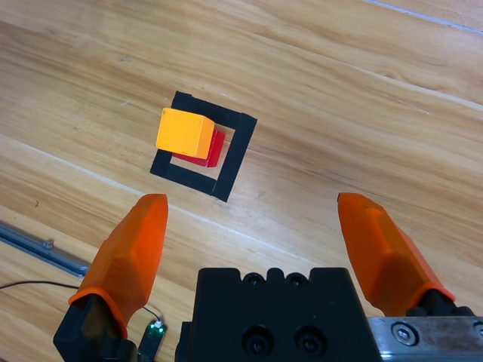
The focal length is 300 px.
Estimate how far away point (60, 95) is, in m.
0.373
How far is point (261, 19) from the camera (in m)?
0.327
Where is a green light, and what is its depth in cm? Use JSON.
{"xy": [161, 329], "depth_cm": 36.4}
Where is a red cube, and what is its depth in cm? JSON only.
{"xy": [216, 149], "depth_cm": 32.4}
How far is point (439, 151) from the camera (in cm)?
30.9
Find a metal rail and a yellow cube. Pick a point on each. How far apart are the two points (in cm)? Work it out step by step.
Metal rail: at (38, 250), depth ≈ 37.9 cm
Yellow cube: at (183, 132), depth ≈ 26.8 cm
Difference in the image plane ≈ 24.8 cm
Depth difference = 37.9 - 26.8 = 11.1 cm
Straight-line distance = √(difference in the image plane² + depth difference²) = √(24.8² + 11.1²) = 27.2 cm
